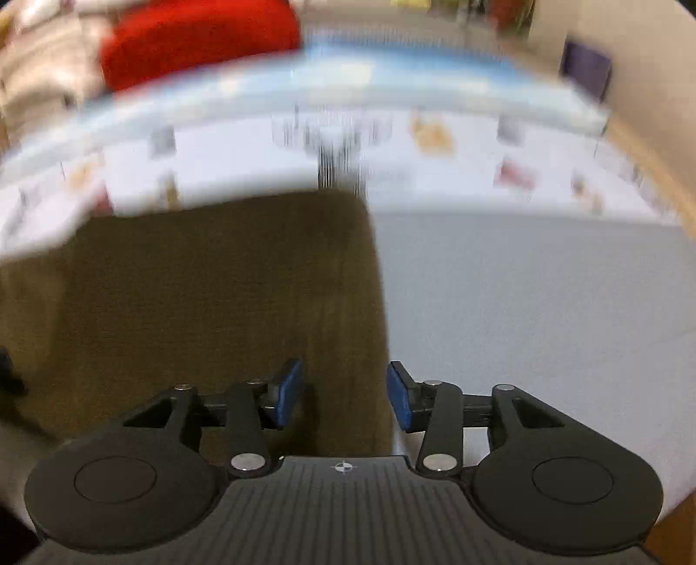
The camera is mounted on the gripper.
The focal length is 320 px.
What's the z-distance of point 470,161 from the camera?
0.396 m.
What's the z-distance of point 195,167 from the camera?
0.394 m.
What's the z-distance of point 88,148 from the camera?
0.471 m.
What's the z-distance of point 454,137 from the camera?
0.436 m.
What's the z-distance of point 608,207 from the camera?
0.361 m.
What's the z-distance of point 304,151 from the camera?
0.409 m.
